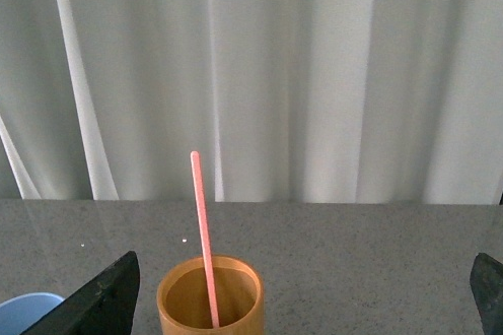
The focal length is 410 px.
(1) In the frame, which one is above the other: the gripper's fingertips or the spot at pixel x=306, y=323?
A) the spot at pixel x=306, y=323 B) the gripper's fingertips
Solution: B
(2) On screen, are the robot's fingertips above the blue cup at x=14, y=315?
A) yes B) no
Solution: A
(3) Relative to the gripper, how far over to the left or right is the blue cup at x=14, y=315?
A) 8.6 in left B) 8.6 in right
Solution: A
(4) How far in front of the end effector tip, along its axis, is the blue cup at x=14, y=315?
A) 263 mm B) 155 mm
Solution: B
